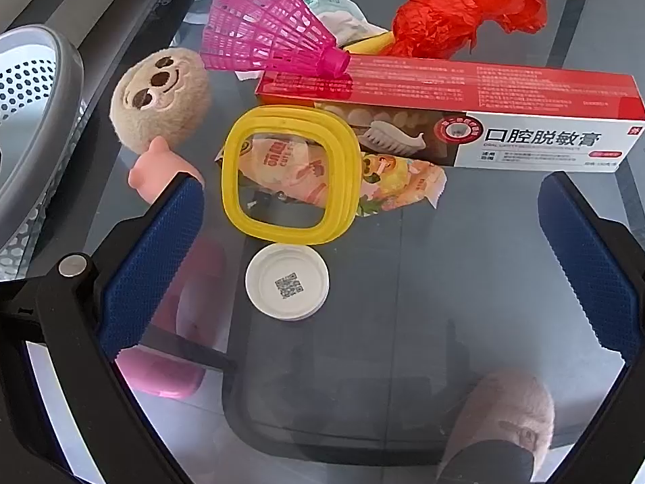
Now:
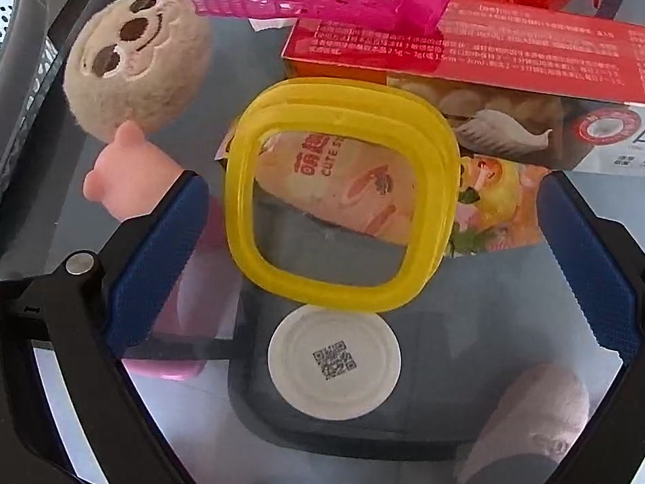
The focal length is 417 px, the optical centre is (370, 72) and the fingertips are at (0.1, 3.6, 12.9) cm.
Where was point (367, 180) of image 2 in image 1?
[307, 168]
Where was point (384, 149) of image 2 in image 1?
[319, 150]
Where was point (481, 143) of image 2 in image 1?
[381, 146]
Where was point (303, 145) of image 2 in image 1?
[270, 149]
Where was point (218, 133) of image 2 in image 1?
[216, 145]
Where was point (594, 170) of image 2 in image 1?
[469, 164]
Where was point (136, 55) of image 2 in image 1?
[163, 96]
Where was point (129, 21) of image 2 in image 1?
[156, 73]
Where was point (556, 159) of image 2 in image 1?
[440, 157]
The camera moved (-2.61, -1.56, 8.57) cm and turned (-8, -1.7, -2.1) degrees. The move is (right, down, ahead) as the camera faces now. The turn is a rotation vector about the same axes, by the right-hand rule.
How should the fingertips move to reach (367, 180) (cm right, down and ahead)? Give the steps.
Same point in image 1: (307, 168)
Lens distortion: small
Corrected for the turn = (307, 168) rotated by (8, 1.7, 2.1) degrees = (318, 106)
Parallax in y = 106 - 180 = -74 px
Pixels from centre = 106 - 72 = 34 px
Depth = (focal length × move down - pixels from centre × move ahead) / parallax = (417 × (-1.56) - 34 × 8.57) / (-74) = (-650.52 - 291.38) / (-74) = -941.9 / (-74) = 12.7 cm
Right of the camera = (x - centre x) × depth / focal length = (367 - 370) × 12.7 / 417 = -0.1 cm
Down from the camera = (y - centre y) × depth / focal length = (180 - 72) × 12.7 / 417 = 3.3 cm
From the fingertips = (right, down, depth) - fingertips = (-0.1, 3.3, 12.7) - (0.1, 3.6, 12.9) = (-0.2, -0.3, -0.2) cm
Between the fingers? yes
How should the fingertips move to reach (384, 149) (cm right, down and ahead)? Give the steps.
Same point in image 1: (319, 150)
Lens distortion: small
Corrected for the turn = (319, 150) rotated by (8, 1.7, 2.1) degrees = (331, 89)
Parallax in y = 89 - 149 = -60 px
Pixels from centre = 89 - 72 = 17 px
Depth = (focal length × move down - pixels from centre × move ahead) / parallax = (417 × (-1.56) - 17 × 8.57) / (-60) = (-650.52 - 145.69) / (-60) = -796.21 / (-60) = 13.3 cm
Right of the camera = (x - centre x) × depth / focal length = (384 - 370) × 13.3 / 417 = 0.4 cm
Down from the camera = (y - centre y) × depth / focal length = (149 - 72) × 13.3 / 417 = 2.5 cm
From the fingertips = (right, down, depth) - fingertips = (0.4, 2.5, 13.3) - (0.1, 3.6, 12.9) = (0.3, -1.1, 0.4) cm
Between the fingers? maybe
